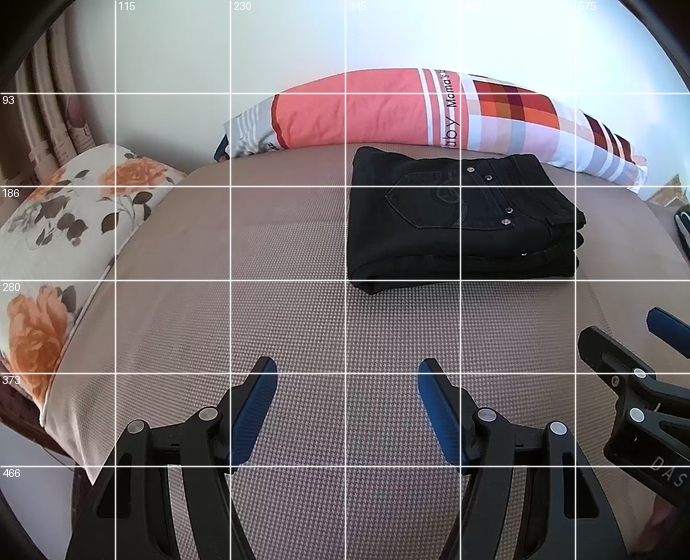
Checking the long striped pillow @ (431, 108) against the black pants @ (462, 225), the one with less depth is the black pants.
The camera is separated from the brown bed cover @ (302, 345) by 211 millimeters.
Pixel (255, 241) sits 306 millimeters from the camera.
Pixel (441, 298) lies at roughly 223 millimeters from the camera.
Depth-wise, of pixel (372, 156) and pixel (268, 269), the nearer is pixel (268, 269).
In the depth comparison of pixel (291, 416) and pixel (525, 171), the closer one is pixel (291, 416).
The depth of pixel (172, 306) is 256 millimeters.
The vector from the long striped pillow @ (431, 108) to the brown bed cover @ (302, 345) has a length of 434 millimeters.
